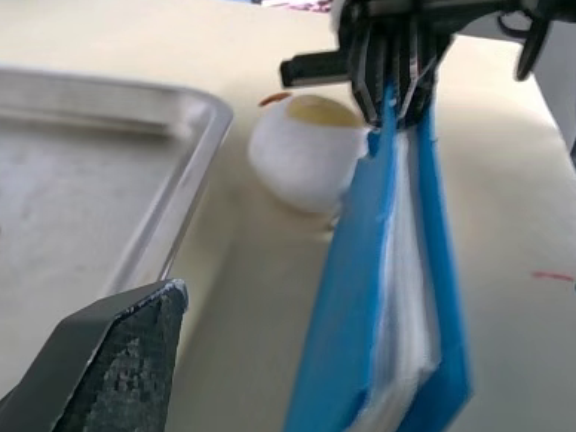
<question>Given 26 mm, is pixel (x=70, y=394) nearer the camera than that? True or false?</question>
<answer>false</answer>
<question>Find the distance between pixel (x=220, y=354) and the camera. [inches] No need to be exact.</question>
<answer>Somewhere near 9 in.</answer>
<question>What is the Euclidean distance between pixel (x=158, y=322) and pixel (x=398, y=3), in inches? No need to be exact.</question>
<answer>About 8 in apart.</answer>
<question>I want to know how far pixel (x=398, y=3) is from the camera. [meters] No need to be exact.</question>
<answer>That's 0.26 m.</answer>
